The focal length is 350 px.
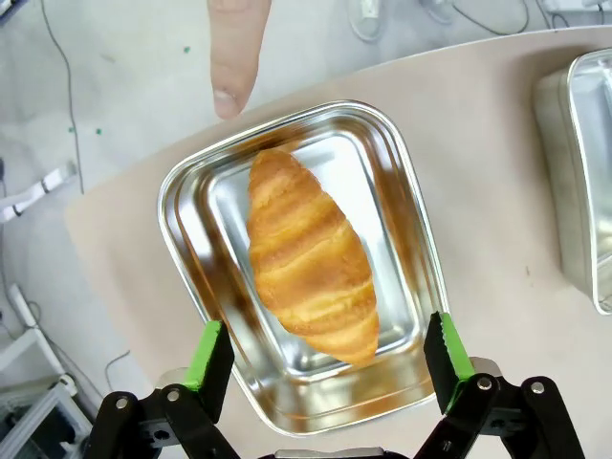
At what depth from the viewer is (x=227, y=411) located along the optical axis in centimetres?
26.6

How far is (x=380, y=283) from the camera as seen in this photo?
233 mm

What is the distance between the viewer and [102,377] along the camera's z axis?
133.7cm

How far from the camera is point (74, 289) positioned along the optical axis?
122.1 cm

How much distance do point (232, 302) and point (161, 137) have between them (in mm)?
1035

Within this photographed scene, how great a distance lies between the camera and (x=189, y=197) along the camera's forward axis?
0.19 metres

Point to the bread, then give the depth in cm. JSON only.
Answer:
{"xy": [311, 256], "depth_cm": 18.1}

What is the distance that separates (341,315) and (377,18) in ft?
3.54

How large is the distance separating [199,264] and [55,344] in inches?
65.92

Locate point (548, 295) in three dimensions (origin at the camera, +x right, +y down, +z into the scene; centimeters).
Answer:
(20.0, 5.0, 23.5)

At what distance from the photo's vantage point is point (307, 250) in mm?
181

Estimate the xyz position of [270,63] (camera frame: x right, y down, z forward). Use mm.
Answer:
(-115, -542, 1006)

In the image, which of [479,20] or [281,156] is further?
[479,20]

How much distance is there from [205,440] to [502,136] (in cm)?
23.8

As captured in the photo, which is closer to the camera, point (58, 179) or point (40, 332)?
point (58, 179)

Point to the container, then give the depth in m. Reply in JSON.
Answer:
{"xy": [192, 183], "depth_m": 0.188}

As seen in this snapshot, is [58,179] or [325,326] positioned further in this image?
[58,179]

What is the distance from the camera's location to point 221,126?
20.9cm

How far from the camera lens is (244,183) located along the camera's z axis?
0.21 metres
